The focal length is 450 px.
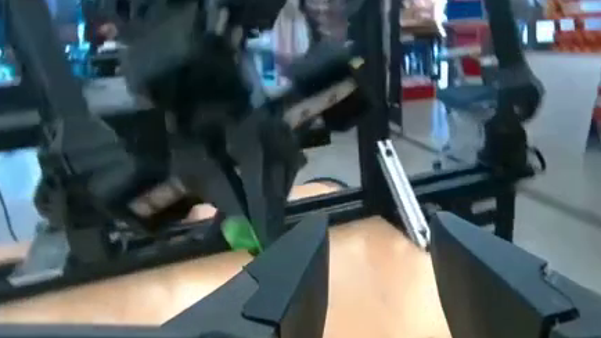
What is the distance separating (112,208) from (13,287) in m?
0.30

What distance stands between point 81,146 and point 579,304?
1.681 ft

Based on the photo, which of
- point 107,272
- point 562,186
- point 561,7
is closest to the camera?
point 107,272

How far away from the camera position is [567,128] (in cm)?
318.9

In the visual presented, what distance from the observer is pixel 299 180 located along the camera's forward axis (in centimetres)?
78.8

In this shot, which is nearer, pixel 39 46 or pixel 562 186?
pixel 39 46

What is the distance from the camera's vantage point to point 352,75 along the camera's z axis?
10.96 inches

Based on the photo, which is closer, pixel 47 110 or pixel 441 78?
pixel 47 110

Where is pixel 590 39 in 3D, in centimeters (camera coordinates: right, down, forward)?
(217.9, -97.3, 315.0)

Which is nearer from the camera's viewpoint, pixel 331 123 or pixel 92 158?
pixel 331 123

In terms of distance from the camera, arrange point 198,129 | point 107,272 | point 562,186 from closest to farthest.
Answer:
point 198,129 → point 107,272 → point 562,186

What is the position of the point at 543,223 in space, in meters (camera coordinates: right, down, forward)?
(1.224, 0.276, 2.153)

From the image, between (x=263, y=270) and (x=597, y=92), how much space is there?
3698mm

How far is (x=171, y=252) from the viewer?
0.55 m

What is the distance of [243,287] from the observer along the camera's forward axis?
0.07 meters

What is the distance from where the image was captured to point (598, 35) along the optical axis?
308.1 cm

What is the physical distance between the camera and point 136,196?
0.30 metres

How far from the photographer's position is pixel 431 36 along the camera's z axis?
398.8 cm

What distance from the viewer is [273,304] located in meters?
0.06

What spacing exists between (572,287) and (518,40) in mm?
667

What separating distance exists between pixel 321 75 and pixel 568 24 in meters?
3.84

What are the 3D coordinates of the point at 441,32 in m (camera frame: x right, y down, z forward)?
(1.258, -1.218, 3.883)

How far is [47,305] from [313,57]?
41.8 cm
